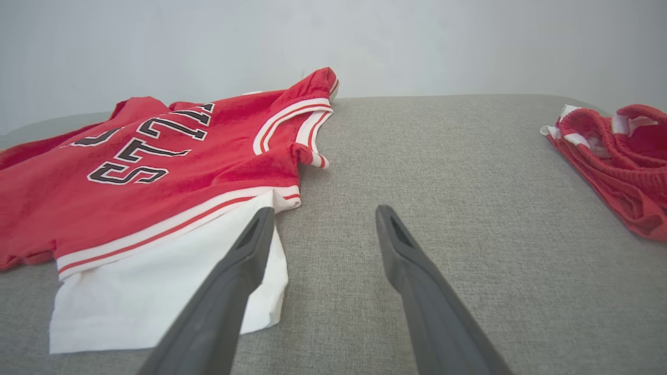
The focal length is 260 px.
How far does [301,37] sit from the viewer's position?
0.510 meters

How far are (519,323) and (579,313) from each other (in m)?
0.037

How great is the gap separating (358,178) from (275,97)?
0.566 ft

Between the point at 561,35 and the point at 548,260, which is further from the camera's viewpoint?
the point at 561,35

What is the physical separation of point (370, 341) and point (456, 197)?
0.426 ft

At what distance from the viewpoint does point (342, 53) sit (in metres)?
0.523

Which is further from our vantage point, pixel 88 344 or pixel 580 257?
pixel 580 257

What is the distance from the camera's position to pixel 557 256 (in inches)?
6.31

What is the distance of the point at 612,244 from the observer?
0.164m

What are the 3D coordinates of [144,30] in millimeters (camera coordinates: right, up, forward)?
(-406, 377, 524)

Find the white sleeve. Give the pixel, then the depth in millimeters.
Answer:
(156,292), 157 millimeters

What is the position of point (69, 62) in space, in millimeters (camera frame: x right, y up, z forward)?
(-634, 347, 572)

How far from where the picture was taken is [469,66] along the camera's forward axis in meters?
0.515

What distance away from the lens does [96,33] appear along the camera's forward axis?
53.1 centimetres

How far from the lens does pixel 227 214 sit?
180 mm

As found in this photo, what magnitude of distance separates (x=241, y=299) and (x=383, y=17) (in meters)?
0.573

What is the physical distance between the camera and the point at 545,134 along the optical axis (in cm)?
26.9

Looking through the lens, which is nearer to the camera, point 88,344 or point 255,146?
point 88,344
